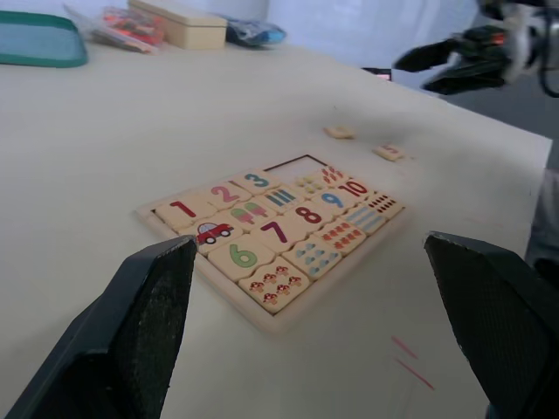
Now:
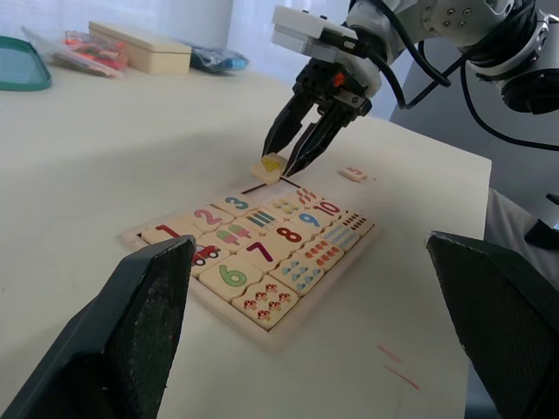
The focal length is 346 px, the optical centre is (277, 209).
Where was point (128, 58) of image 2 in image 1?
[164, 33]
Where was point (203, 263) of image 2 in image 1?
[213, 241]
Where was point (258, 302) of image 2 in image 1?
[265, 284]
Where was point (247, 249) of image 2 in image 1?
[261, 228]
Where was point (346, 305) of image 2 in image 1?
[361, 293]
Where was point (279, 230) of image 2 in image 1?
[298, 210]
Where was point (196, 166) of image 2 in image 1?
[220, 142]
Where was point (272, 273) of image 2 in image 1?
[285, 255]
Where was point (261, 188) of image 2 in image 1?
[284, 166]
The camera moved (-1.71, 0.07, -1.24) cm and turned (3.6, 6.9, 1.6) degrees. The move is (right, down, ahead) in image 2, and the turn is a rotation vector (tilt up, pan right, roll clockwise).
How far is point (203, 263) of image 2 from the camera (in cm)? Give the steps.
Same point in image 1: (213, 241)
Lens distortion: small
Corrected for the turn = (213, 241) rotated by (-3.6, -6.9, -1.6) degrees = (169, 267)
Parallax in x = 169 - 203 = -34 px
Pixels from centre = 169 - 277 = -108 px
Depth = (focal length · move right - pixels from centre · move ahead) / parallax = (346 · (-1.71) - (-108) · (-1.24)) / (-34) = (-591.66 - 133.92) / (-34) = -725.58 / (-34) = 21.3 cm
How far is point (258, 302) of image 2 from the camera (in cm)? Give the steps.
Same point in image 1: (265, 284)
Lens distortion: small
Corrected for the turn = (265, 284) rotated by (-3.6, -6.9, -1.6) degrees = (225, 309)
Parallax in x = 225 - 258 = -33 px
Pixels from centre = 225 - 277 = -52 px
Depth = (focal length · move right - pixels from centre · move ahead) / parallax = (346 · (-1.71) - (-52) · (-1.24)) / (-33) = (-591.66 - 64.48) / (-33) = -656.14 / (-33) = 19.9 cm
